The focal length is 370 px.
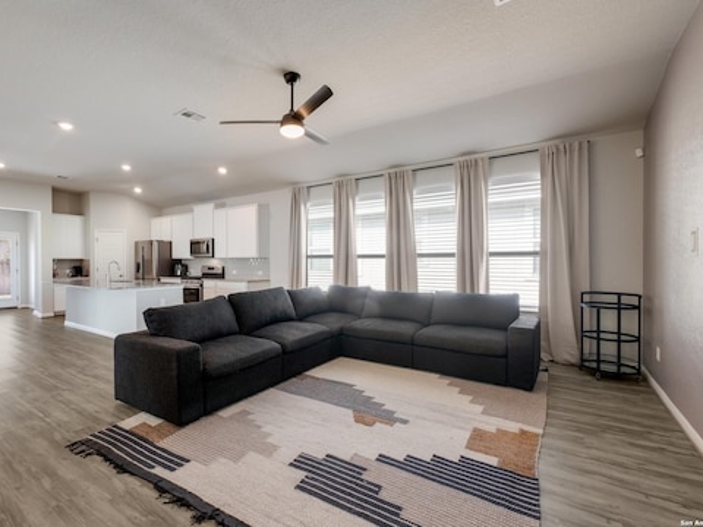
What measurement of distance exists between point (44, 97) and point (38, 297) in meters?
5.50

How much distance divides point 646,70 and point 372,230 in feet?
11.0

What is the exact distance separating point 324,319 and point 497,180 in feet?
8.87

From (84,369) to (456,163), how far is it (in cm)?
488

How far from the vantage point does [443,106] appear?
361 centimetres

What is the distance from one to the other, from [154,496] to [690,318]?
332 centimetres

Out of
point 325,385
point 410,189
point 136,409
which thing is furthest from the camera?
point 410,189

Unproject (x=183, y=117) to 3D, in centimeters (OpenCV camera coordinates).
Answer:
(-176, -152, 374)

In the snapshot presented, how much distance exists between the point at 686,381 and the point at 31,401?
480 centimetres

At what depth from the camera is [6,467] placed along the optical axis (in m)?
1.94

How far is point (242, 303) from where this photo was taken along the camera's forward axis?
3715 millimetres

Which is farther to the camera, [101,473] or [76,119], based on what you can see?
[76,119]

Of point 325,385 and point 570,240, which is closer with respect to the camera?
point 325,385

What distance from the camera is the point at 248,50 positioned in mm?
2604

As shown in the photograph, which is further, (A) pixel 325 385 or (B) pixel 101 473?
(A) pixel 325 385

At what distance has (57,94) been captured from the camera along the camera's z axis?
3.13 metres

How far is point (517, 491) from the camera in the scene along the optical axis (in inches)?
78.5

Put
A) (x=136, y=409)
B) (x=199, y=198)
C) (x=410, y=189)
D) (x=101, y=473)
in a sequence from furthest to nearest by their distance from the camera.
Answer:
(x=199, y=198) > (x=410, y=189) > (x=136, y=409) > (x=101, y=473)

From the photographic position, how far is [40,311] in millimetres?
6772

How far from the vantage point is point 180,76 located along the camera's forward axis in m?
2.92

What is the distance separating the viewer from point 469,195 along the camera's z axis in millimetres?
4778

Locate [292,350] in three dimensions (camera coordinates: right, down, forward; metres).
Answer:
(-0.57, 0.83, 3.48)

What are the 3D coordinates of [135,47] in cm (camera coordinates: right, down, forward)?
(-154, -154, 251)
